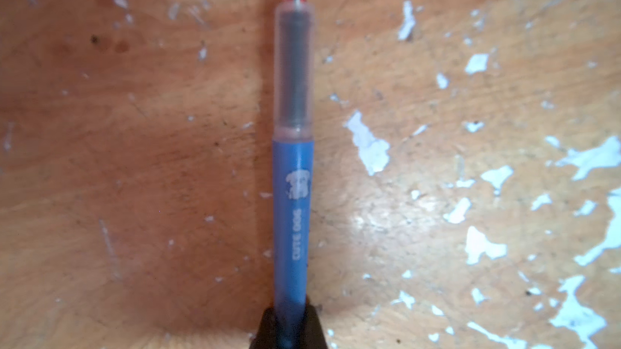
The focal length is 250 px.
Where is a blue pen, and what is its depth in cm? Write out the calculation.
Position in the image: (292, 140)
Endpoints: (272, 164), (312, 164)
Apparent span = 312 − 272 = 40 px
Real span ≈ 1.1 cm
Depth = focal length × real span / apparent span = 250 × 1.1 / 40 = 6.9 cm
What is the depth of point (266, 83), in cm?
7.4
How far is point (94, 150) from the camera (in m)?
0.078
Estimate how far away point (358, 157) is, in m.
0.081
